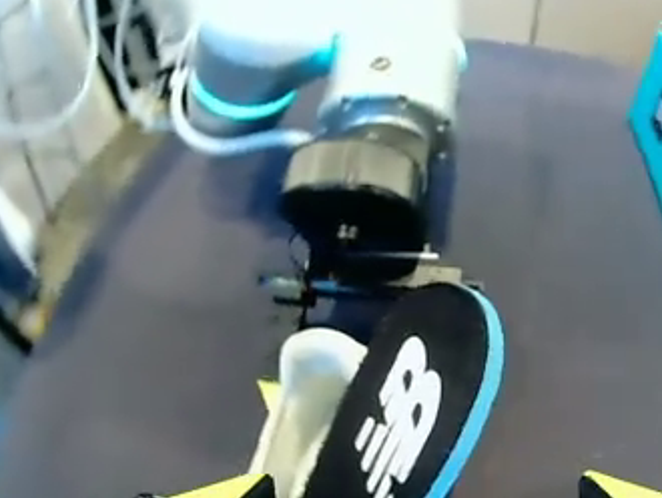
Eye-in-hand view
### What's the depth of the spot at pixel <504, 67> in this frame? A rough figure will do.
It's roughly 57 cm from the lens.

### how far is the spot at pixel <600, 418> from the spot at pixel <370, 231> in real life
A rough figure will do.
Close to 20 cm.

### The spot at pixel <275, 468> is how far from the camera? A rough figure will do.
The camera is 18 cm from the spot at pixel <275, 468>.

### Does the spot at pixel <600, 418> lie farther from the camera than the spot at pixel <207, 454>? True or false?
false

